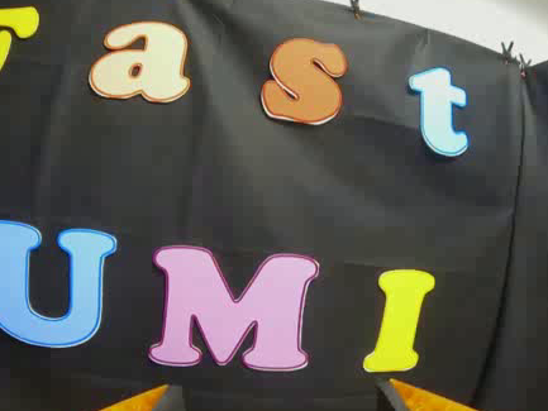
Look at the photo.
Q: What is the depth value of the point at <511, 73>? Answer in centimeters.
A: 100.2 cm.
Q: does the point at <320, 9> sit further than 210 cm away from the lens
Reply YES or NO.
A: NO.
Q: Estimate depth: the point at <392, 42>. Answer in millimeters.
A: 928 mm.
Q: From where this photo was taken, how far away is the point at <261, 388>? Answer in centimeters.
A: 81.0 cm.
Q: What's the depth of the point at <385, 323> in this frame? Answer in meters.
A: 0.870 m.
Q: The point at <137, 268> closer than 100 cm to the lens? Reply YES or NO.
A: YES.
